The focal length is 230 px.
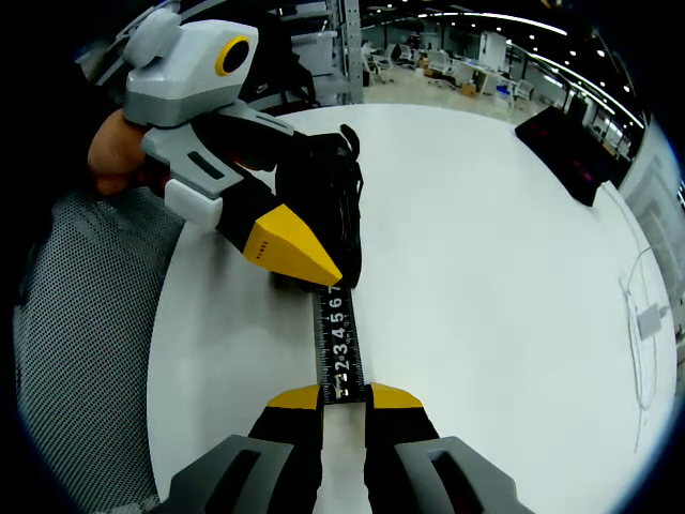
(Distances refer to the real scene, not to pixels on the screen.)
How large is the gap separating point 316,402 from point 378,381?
5.4 centimetres

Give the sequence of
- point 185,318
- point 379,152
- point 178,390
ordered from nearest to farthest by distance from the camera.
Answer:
1. point 178,390
2. point 185,318
3. point 379,152

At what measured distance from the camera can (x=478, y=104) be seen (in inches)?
84.97

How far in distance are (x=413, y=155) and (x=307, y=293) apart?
199 millimetres

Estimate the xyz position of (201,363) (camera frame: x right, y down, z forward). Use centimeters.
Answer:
(-10.6, 6.8, 13.5)

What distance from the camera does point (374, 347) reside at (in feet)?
0.448

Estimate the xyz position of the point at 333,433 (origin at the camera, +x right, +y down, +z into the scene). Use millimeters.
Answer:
(-6, 96, 111)

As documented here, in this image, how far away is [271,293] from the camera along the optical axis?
16.2 centimetres

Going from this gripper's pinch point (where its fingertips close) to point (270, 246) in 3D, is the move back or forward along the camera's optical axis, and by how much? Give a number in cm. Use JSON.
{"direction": "back", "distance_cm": 2.3}

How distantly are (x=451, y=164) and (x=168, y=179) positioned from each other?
0.268 m

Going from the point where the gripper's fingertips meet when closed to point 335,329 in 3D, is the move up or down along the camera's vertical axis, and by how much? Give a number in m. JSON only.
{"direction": "up", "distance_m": 0.031}

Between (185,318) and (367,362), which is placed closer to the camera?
(367,362)

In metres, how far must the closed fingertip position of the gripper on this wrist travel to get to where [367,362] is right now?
0.014

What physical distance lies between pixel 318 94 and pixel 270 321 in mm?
1103

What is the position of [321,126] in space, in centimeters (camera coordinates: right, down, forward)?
(-3.8, -24.6, 32.8)

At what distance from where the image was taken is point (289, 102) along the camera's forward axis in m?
0.798

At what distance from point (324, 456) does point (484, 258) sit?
0.185m

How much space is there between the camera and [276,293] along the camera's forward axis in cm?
16.2

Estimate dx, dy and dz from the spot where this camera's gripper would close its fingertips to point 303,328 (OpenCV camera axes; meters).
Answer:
(-0.031, -0.024, 0.021)

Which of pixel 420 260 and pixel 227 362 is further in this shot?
pixel 420 260

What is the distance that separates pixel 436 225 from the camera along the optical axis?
0.589ft

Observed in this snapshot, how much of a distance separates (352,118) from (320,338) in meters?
0.373

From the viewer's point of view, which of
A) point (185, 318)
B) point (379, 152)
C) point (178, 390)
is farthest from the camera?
point (379, 152)

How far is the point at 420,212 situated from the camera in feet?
0.615

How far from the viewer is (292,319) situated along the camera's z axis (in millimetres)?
150

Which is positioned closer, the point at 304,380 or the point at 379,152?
the point at 304,380

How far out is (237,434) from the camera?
11.0 cm
